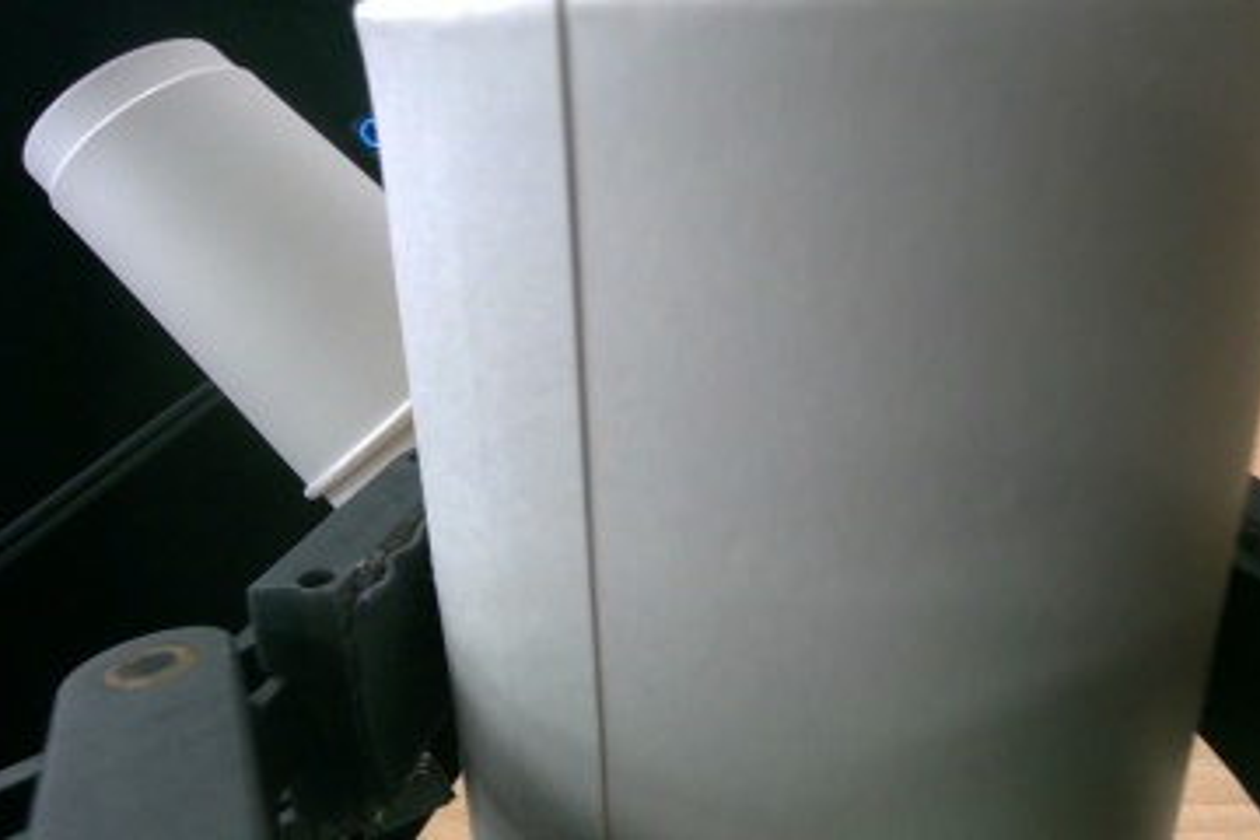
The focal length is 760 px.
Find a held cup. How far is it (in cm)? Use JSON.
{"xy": [218, 264], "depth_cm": 20.5}
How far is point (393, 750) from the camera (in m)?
0.070
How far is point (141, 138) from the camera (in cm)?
20.0
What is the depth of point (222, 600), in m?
1.179
